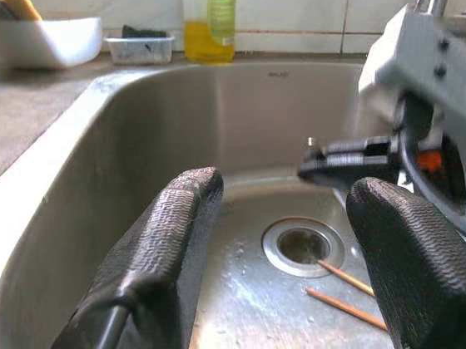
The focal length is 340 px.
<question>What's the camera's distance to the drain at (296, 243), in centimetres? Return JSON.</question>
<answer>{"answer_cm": 44.2}</answer>
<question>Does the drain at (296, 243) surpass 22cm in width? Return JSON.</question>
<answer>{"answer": false}</answer>
